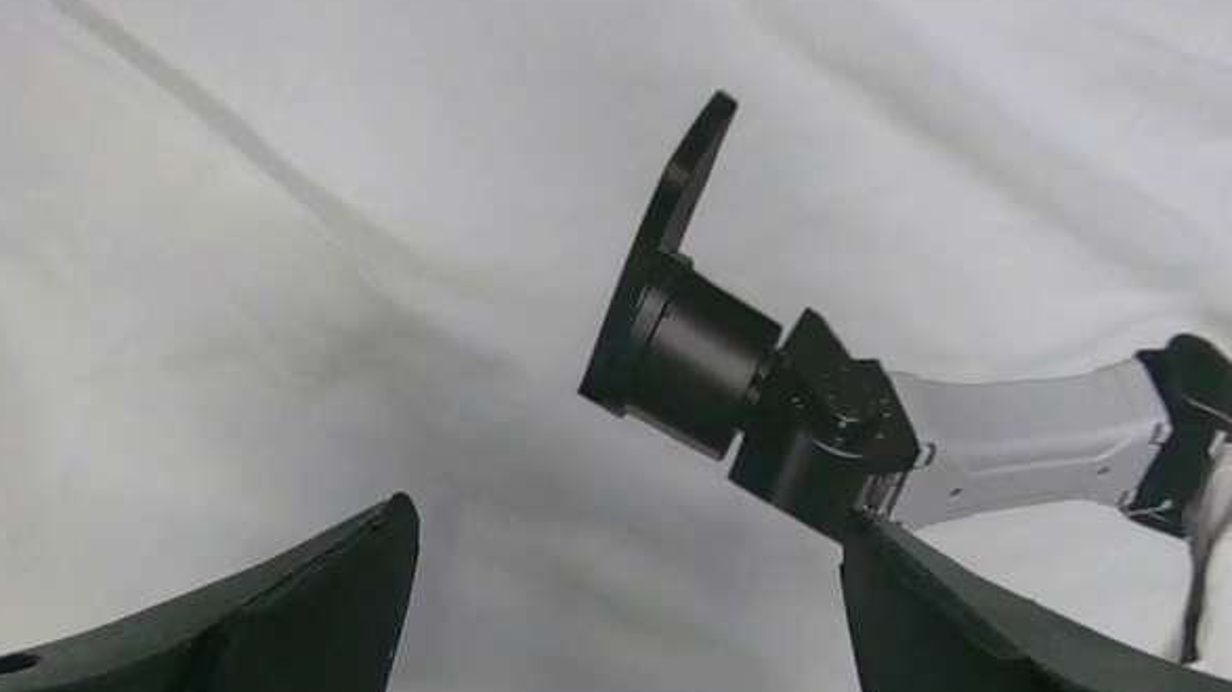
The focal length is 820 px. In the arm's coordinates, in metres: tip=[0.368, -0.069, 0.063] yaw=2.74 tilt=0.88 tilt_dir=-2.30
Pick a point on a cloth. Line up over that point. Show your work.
Cloth: pixel (322, 170)
Where the gripper would land: (556, 487)
Gap right in the picture ≈ -0.052 m
Gap up in the picture ≈ 0.070 m
Picture right, in the arm's axes = (cos(yaw), sin(yaw)) = (cos(2.74), sin(2.74)) = (-0.920, 0.391)
Picture up, in the arm's axes = (-sin(yaw), cos(yaw)) = (-0.391, -0.920)
Move = gap right × picture right + gap up × picture up = -0.052 × (-0.920, 0.391) + 0.070 × (-0.391, -0.920) = (0.020, -0.085) m
Goal = tip + move = (0.368, -0.069) + (0.020, -0.085) = (0.388, -0.154) m
Distance to move = √(0.020² + (-0.085)²) = 0.087 m
Lined up before moving (within 0.02 m)? 0.087 ≥ 0.02, so no
